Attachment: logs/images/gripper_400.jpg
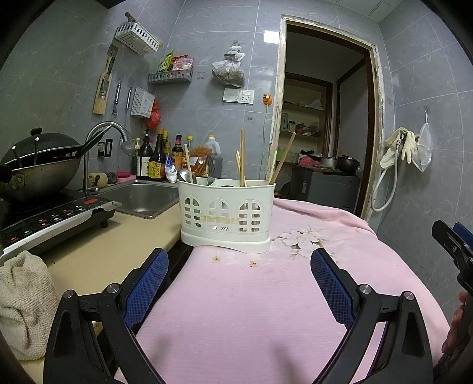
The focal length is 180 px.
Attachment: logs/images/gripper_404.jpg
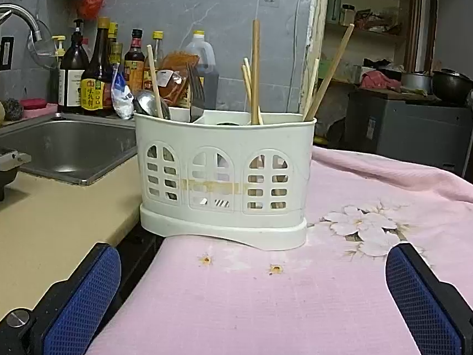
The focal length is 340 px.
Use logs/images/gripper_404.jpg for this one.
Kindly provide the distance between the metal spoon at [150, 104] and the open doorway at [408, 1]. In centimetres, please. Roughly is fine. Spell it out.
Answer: Two hundred twenty-eight centimetres
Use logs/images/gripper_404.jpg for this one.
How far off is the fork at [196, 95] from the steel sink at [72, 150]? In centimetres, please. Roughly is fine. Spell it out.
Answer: Fifty-nine centimetres
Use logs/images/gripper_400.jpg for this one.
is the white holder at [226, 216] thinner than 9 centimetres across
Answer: No
